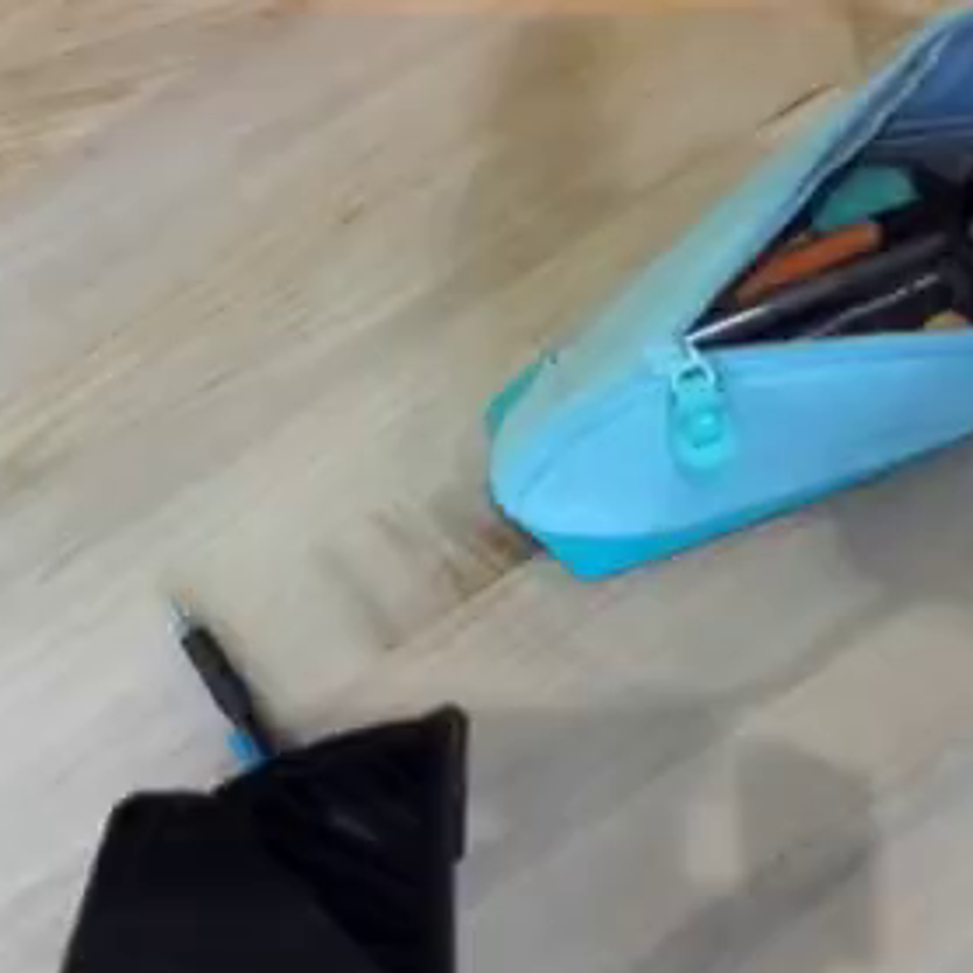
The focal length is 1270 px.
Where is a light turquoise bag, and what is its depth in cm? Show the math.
Location: (666, 439)
Opposite edges: (731, 198), (895, 463)
Size in pixels = sqrt((895 - 731)**2 + (463 - 198)**2) = 312 px
Real size ~ 10.2 cm
Distance = focal length * real size / size in pixels = 1270 * 10.2 / 312 = 41.5 cm
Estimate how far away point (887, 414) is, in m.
0.40
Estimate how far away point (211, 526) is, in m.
0.47
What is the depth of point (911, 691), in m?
0.46
